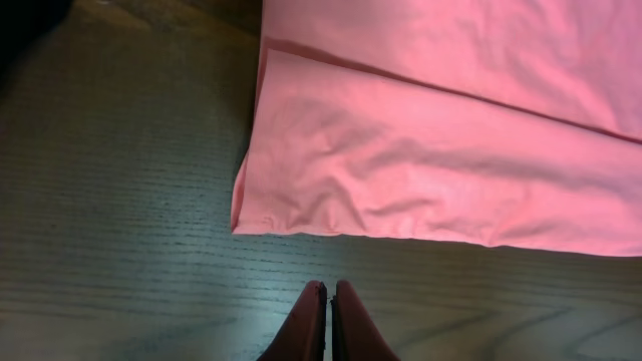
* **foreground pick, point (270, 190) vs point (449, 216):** point (270, 190)
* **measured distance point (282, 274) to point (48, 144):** 6.3 in
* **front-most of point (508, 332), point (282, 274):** point (282, 274)
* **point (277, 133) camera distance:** 7.9 in
